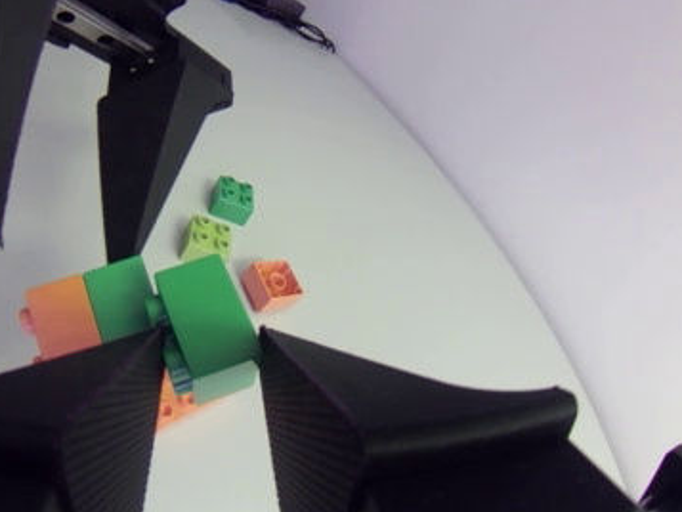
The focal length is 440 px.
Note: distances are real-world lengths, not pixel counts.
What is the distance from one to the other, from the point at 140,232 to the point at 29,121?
25.6cm

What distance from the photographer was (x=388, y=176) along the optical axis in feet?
1.98

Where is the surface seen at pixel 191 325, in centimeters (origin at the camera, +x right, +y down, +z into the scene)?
(-4.1, 2.0, 11.7)

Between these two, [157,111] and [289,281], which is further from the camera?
[289,281]

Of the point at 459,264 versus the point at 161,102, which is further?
the point at 459,264

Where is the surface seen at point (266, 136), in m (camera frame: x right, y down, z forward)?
(-0.082, -0.135, 0.475)

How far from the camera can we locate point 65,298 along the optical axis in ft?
0.39

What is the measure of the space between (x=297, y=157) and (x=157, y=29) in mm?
347

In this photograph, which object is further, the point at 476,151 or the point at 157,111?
the point at 476,151

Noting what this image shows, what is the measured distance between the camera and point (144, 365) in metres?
0.09

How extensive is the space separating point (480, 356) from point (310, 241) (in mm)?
230

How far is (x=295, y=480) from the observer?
0.253 feet

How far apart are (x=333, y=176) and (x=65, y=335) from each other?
412 millimetres

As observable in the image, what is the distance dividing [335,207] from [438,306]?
0.15 metres

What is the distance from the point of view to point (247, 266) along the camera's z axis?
1.070 ft

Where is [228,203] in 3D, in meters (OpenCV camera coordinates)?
(-0.088, -0.042, 0.333)

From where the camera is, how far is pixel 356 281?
1.307ft

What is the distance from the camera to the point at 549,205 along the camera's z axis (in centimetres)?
65.8

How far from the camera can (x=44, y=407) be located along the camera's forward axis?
0.04 m

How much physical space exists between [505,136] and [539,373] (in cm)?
38.9

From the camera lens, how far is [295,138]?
51.2cm

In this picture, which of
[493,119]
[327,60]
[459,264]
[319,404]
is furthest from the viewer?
[327,60]

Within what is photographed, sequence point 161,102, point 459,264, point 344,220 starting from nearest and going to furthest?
point 161,102 < point 344,220 < point 459,264
